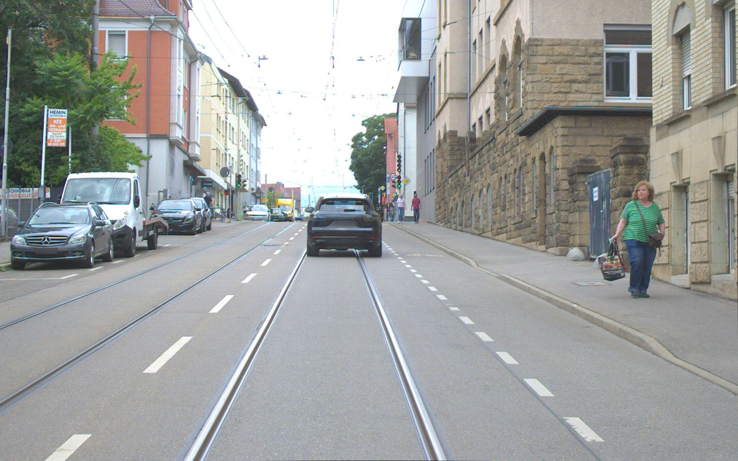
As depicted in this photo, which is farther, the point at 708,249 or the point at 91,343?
the point at 708,249

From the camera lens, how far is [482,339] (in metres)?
14.7

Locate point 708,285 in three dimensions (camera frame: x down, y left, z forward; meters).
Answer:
(0.92, -5.29, 20.38)

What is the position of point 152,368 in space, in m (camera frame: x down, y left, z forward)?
(1.29, 1.95, 11.98)

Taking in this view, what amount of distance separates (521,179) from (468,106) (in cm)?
2311

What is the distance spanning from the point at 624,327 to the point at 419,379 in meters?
4.55

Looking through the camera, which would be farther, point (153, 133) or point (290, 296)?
point (153, 133)

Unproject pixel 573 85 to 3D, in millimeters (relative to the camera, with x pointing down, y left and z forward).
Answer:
(-4045, -6008, 38219)

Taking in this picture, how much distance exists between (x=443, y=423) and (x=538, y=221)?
96.2 feet

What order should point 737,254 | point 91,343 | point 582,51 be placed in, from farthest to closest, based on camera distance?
point 582,51
point 737,254
point 91,343

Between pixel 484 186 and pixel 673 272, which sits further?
pixel 484 186

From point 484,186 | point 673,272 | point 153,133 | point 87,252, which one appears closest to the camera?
point 673,272

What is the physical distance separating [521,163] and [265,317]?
2622cm

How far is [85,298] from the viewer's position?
19.7m

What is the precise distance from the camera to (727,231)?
1967cm

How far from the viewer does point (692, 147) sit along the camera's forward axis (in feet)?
70.3

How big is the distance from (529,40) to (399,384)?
102 ft

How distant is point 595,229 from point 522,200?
11.5 m

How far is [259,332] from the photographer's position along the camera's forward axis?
15144 mm

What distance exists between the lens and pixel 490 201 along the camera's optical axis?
51.3 meters

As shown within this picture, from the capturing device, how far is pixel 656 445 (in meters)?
8.67

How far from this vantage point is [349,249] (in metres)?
34.2

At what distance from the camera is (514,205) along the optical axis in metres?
43.7
